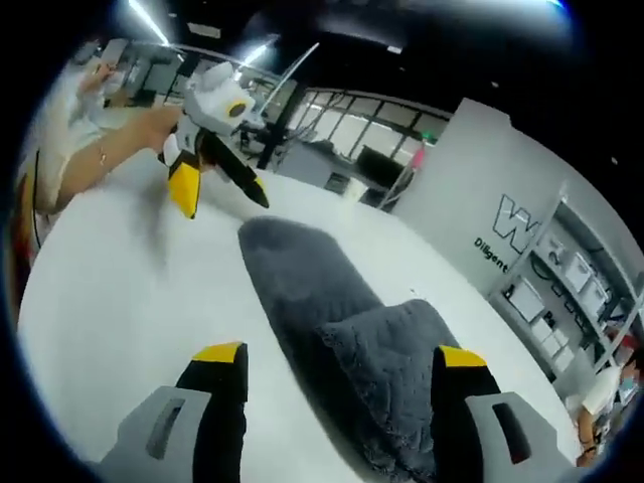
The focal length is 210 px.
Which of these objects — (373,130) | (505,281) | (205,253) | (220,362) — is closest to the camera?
(220,362)

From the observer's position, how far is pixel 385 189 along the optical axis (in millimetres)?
2722

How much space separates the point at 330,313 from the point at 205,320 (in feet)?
0.416

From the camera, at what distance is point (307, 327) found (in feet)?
0.624

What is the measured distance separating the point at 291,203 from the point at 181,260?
0.315 m

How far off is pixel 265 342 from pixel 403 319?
13.1 centimetres

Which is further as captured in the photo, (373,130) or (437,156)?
(373,130)

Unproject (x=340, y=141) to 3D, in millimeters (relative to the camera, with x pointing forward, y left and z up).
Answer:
(4465, -148, 2543)

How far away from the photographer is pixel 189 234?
0.216 meters

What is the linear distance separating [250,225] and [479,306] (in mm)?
752

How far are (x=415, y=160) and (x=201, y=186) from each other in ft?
8.586

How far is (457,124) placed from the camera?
209.4cm

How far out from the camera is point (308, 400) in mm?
139

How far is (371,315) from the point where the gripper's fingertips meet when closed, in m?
0.062

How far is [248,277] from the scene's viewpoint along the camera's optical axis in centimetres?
22.0

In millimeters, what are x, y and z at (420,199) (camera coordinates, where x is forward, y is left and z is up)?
(2534, -1103, 666)

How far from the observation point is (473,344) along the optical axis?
356 mm

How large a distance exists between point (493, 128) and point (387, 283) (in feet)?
9.413

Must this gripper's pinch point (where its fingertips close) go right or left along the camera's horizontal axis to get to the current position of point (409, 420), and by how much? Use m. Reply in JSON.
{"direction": "right", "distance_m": 0.040}

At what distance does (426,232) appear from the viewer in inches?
99.71

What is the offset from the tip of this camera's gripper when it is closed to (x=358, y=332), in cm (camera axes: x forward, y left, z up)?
(2.3, -0.7, -0.5)

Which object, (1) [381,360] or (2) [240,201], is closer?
(1) [381,360]

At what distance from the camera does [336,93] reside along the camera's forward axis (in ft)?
14.931

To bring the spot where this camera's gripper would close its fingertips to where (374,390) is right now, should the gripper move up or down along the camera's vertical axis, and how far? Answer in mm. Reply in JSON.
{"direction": "down", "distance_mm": 38}

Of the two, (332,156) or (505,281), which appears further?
(332,156)

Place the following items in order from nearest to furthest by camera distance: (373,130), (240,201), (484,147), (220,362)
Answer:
(220,362) < (240,201) < (484,147) < (373,130)

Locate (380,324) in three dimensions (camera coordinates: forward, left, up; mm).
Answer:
(176, -41, -64)
